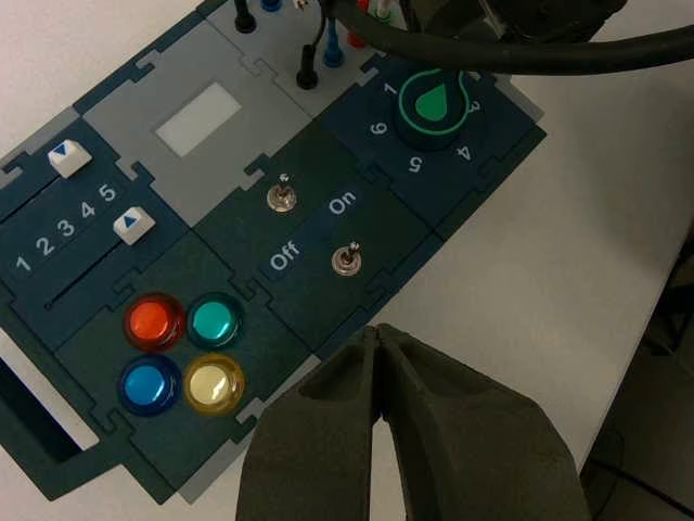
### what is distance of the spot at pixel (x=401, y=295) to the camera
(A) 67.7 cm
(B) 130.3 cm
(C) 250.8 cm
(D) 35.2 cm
(D) 35.2 cm

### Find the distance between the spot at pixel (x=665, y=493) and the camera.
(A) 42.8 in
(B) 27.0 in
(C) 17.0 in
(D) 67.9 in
(C) 17.0 in

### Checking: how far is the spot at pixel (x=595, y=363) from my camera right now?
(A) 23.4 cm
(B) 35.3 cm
(B) 35.3 cm

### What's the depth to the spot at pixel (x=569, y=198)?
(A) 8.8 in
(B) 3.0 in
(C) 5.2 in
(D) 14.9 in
(D) 14.9 in

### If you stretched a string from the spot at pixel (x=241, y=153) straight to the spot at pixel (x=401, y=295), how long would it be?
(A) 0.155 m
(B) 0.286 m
(A) 0.155 m

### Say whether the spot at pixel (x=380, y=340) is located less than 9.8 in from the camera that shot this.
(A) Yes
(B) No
(A) Yes

